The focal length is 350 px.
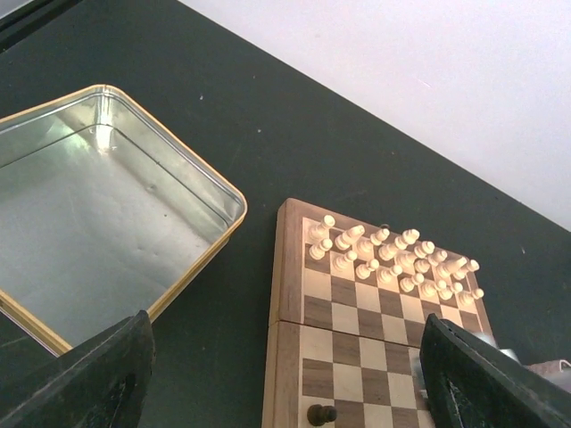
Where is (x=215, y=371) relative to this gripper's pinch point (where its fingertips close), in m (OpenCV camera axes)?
(-0.060, 0.095, 0.193)

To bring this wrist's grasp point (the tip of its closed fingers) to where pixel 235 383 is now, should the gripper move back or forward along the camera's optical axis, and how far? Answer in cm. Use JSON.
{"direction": "forward", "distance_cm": 19.5}

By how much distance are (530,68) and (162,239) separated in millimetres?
613

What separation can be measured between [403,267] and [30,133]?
399 millimetres

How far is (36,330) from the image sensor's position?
22.1cm

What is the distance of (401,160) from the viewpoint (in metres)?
0.594

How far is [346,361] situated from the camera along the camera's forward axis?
319 millimetres

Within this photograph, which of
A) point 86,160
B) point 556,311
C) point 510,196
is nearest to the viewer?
point 86,160

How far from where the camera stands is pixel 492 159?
0.694 meters

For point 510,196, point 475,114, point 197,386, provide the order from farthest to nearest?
point 510,196
point 475,114
point 197,386

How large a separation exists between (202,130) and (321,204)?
0.173m

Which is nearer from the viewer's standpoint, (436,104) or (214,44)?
(214,44)

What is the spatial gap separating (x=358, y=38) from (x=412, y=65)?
103 mm

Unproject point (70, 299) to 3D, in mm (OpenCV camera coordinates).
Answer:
(-168, 64, 269)

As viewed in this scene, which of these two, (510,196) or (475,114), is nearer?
(475,114)

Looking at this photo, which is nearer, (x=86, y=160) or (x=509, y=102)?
(x=86, y=160)

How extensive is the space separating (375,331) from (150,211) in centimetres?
25.1

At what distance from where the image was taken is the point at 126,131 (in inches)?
13.79

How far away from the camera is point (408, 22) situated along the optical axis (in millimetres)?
539

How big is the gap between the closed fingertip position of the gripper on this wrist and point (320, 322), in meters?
0.243

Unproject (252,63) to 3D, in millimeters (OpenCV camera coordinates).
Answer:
(-53, -241, 550)

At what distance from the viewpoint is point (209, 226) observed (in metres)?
0.355

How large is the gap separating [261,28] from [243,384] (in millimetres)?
548

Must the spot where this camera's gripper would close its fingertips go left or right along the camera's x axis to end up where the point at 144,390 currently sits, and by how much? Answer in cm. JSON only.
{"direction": "left", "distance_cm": 3.8}

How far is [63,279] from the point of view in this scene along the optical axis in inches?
10.79

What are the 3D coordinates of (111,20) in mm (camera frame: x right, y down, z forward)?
(-233, -260, 458)

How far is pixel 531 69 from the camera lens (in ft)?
1.825
